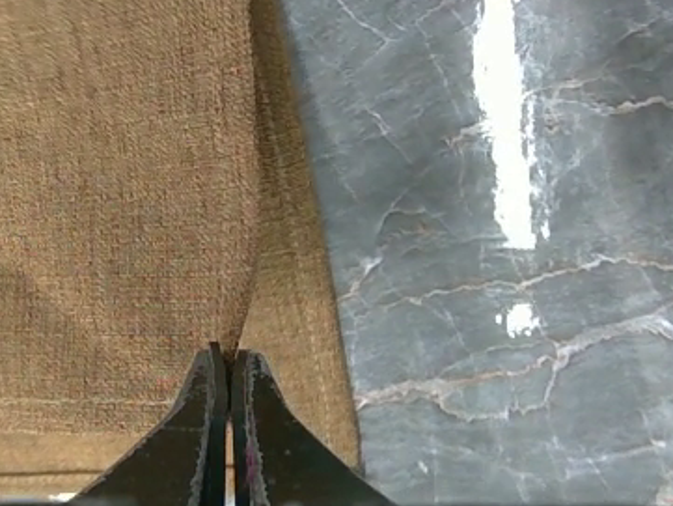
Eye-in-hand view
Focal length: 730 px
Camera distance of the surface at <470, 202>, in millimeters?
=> 179mm
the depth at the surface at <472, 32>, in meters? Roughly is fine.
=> 0.16m
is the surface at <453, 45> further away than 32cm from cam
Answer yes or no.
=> no
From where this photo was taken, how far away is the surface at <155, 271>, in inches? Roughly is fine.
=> 7in
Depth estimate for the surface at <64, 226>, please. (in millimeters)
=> 167mm
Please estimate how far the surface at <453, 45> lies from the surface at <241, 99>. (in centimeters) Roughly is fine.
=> 5cm
